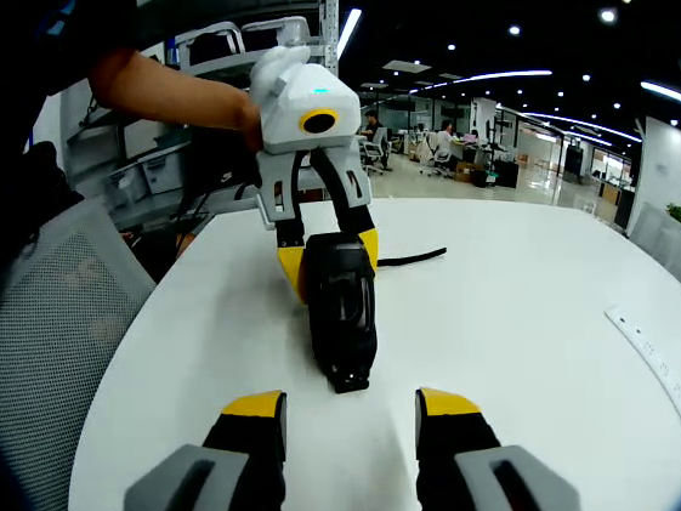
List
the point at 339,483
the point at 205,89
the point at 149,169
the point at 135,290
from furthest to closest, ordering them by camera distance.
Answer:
1. the point at 149,169
2. the point at 135,290
3. the point at 205,89
4. the point at 339,483

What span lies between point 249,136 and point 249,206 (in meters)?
0.781

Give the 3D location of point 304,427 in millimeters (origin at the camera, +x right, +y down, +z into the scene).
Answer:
(-24, 107, 134)

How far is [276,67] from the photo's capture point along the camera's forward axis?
0.472 feet

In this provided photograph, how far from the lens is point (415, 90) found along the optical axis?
5.236 m

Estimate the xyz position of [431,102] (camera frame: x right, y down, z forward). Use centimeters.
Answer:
(216.9, -382.5, 524.7)

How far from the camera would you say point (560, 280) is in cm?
25.5

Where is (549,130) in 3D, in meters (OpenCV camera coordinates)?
(5.073, -3.247, 4.212)

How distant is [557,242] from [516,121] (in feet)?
21.128

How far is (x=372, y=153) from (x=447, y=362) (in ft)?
14.958

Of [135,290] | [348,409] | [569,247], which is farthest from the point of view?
[569,247]

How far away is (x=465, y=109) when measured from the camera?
16.493 feet

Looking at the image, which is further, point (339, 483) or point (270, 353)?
point (270, 353)

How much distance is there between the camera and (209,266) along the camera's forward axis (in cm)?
31.9

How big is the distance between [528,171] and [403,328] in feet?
20.265

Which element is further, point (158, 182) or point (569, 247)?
point (158, 182)

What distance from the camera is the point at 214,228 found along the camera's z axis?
0.440m

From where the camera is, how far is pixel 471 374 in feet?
0.523

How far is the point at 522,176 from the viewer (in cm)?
432.5

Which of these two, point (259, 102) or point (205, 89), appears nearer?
point (259, 102)

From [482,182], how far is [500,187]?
16.10 inches

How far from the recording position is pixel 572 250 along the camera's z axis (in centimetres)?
33.3

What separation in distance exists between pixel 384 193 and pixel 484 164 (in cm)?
243.2
